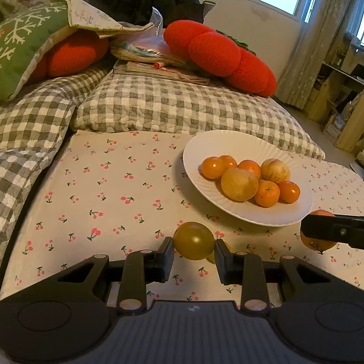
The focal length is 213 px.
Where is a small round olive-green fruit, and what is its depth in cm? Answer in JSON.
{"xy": [193, 241], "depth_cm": 14.4}
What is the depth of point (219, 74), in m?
0.458
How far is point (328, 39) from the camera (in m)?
1.468
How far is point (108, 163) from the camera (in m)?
0.308
